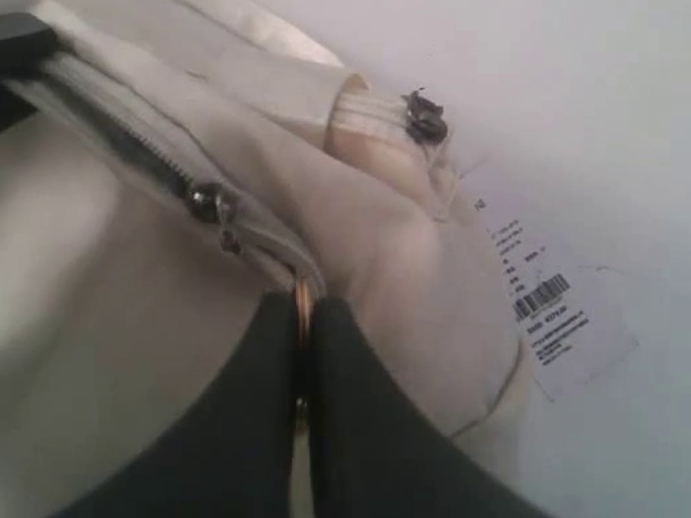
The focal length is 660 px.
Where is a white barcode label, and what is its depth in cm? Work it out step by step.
Pixel: (575, 331)
Edge pixels: (471, 171), (595, 375)
Size in pixels = √((595 - 471)² + (375 - 171)²) = 239 px
Real size ≈ 10.8 cm
Distance from the camera = focal length · real size / size in pixels = 660 · 10.8 / 239 = 29.8 cm
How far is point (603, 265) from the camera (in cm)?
31.2
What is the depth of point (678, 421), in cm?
29.5
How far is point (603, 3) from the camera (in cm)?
34.3
